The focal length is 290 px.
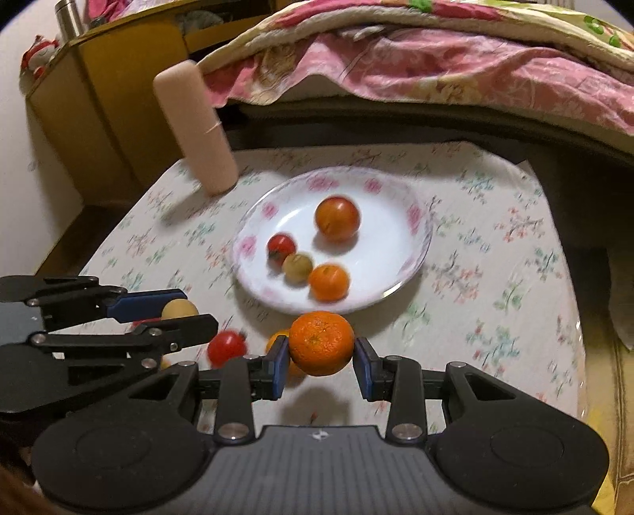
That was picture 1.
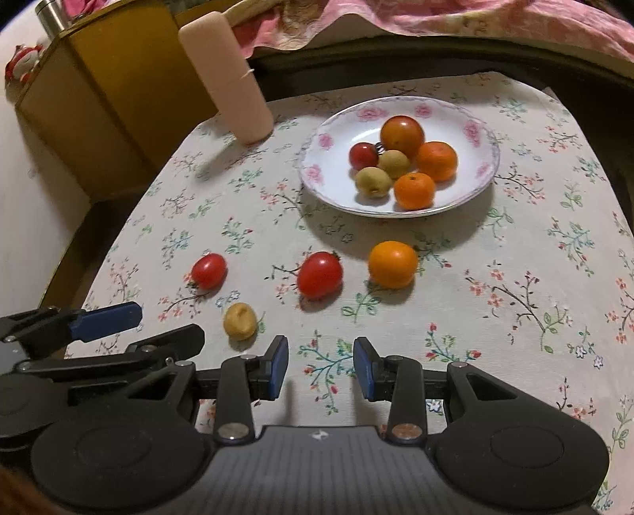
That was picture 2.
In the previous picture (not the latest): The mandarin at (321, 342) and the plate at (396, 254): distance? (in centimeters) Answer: 15.1 cm
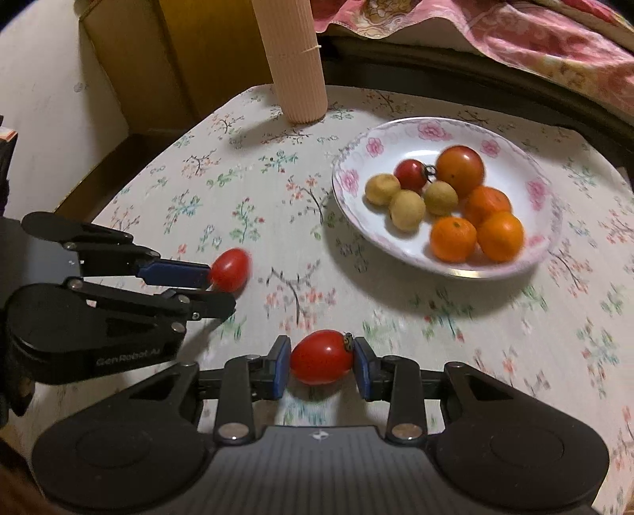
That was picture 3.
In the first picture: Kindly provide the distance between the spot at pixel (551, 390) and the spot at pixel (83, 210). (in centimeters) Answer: 132.5 cm
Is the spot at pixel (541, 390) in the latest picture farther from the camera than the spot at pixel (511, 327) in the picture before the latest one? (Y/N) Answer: N
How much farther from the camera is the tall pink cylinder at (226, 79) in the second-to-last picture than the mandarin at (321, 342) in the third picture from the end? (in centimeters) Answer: 14.7 cm
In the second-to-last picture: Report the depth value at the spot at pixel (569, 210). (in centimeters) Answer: 18.7 cm
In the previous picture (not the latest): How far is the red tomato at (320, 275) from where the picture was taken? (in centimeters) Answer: 20.4 cm
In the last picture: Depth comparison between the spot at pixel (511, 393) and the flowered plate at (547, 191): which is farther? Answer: the flowered plate at (547, 191)
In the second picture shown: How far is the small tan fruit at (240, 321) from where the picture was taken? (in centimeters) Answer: 20.5 cm
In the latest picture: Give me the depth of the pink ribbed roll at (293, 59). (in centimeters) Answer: 25.6 cm
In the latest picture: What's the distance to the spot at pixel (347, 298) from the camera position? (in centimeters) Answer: 19.8 cm
